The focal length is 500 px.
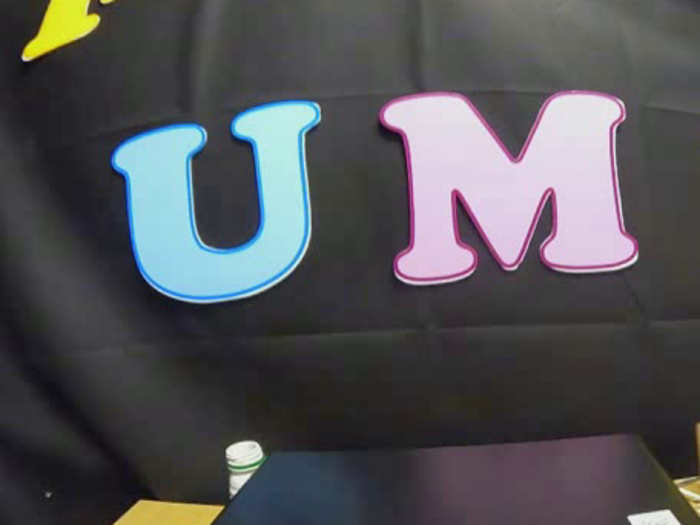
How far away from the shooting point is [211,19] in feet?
2.404

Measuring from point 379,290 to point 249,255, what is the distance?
0.652ft

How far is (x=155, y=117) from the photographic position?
741 millimetres

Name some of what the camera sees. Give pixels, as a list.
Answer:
- small white bottle (244, 464)

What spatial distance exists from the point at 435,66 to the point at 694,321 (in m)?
0.607

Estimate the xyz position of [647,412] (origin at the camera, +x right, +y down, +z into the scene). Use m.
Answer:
(0.466, 0.258, 0.659)

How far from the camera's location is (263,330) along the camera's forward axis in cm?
72.7

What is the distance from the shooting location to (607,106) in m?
0.674

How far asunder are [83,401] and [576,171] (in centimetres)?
87.7

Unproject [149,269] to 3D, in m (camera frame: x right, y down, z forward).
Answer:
(-0.311, -0.002, 0.741)

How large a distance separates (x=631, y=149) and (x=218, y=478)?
0.884 m

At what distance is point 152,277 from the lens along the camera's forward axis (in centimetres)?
74.1

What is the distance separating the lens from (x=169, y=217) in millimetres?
738

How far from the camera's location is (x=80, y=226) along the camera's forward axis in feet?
2.468

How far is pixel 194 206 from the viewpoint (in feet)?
2.413
